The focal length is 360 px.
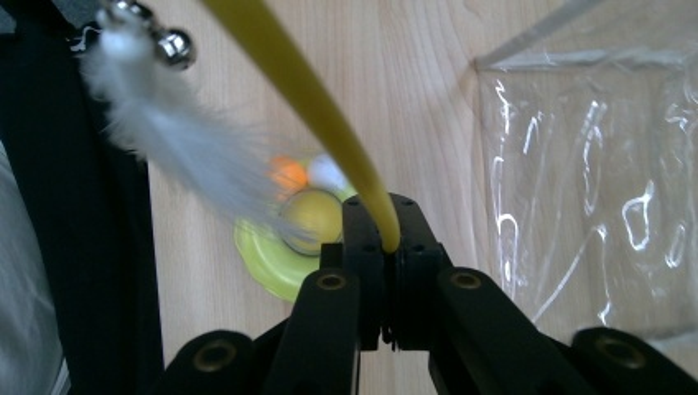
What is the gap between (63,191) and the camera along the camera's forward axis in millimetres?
279

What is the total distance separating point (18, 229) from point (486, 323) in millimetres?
324

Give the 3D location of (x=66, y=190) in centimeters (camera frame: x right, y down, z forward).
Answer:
(-22.2, -0.6, 28.0)

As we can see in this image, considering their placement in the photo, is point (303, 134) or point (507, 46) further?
point (507, 46)

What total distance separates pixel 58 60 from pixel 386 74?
269 mm

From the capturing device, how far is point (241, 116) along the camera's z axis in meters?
0.260

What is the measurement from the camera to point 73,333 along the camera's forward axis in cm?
27.2

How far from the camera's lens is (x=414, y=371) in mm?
267

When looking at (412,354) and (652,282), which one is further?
(652,282)

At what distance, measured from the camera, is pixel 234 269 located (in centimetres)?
25.1

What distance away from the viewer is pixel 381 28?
27.5 centimetres

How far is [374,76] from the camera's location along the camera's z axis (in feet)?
0.893

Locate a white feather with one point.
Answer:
[176, 155]

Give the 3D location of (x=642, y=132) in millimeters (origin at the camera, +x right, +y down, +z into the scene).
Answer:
(252, -55, 304)

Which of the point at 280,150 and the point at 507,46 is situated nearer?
the point at 280,150

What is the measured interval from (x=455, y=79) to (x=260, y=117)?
0.153 meters

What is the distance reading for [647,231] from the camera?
0.301m

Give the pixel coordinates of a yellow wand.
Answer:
(313, 99)

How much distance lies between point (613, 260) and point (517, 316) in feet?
0.997
